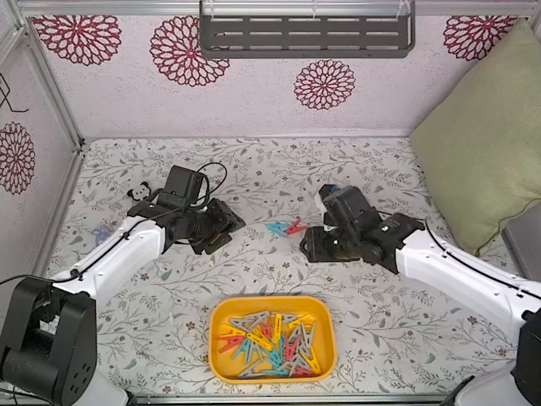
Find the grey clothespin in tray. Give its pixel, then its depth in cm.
(252, 373), 81.2 cm
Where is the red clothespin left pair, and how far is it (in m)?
(232, 341), 0.847 m
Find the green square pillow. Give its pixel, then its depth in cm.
(513, 138), 87.0 cm
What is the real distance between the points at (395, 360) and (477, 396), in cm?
24.5
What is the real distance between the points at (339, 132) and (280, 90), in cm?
24.5
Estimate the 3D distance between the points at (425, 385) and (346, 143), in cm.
66.9
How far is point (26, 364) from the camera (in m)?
0.451
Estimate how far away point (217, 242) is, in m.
0.794
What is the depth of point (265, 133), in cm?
126.8
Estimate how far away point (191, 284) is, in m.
0.950
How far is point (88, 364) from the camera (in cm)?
47.4
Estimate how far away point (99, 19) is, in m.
0.987
